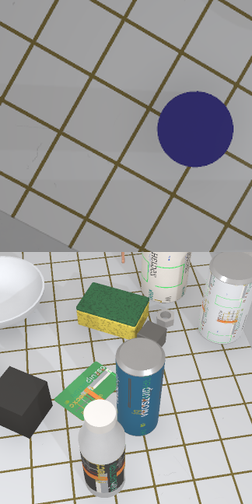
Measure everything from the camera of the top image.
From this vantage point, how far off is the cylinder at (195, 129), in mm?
217 millimetres
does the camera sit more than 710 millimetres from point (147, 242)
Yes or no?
no
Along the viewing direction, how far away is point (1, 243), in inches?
42.3 inches
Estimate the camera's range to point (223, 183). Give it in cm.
27.5 centimetres
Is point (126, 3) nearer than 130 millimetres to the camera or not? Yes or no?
no
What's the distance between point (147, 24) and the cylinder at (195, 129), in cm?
9.7 centimetres
